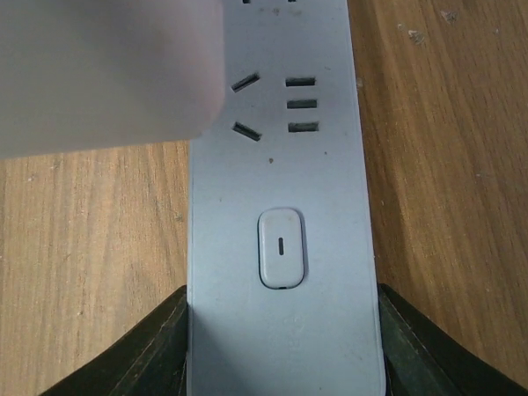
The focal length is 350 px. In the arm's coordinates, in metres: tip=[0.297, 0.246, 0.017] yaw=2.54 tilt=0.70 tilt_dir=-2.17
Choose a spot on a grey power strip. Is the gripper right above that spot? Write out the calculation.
Grey power strip: pixel (284, 317)
Going straight down, the gripper lands at: (284, 304)
Error right in the picture: about 0.000 m
Error up in the picture: about -0.001 m
Picture right, in the arm's axes = (cos(yaw), sin(yaw)) = (cos(2.54), sin(2.54)) = (-0.824, 0.566)
Picture up, in the arm's axes = (-sin(yaw), cos(yaw)) = (-0.566, -0.824)
Move = error right * picture right + error up * picture up = 0.000 * (-0.824, 0.566) + (-0.001) * (-0.566, -0.824) = (0.001, 0.001) m
New position = tip + move = (0.297, 0.246) + (0.001, 0.001) = (0.298, 0.247) m
Length of the move = sqrt(0.001^2 + 0.001^2) = 0.001 m
Lined up (within 0.02 m)? 0.001 < 0.02, so yes
